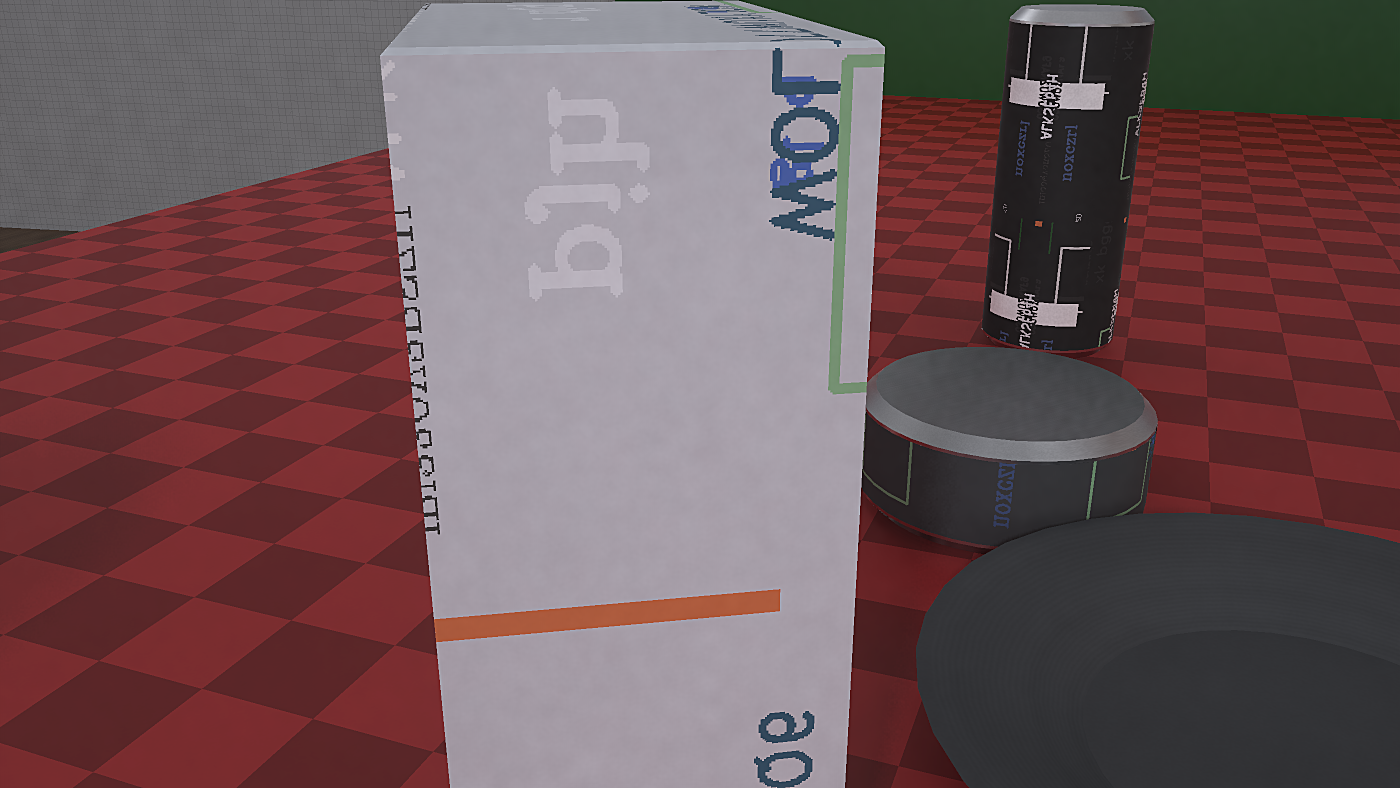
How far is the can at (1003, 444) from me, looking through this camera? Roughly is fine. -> 316mm.
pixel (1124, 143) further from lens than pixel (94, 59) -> Nope.
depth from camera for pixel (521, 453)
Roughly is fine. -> 154mm.
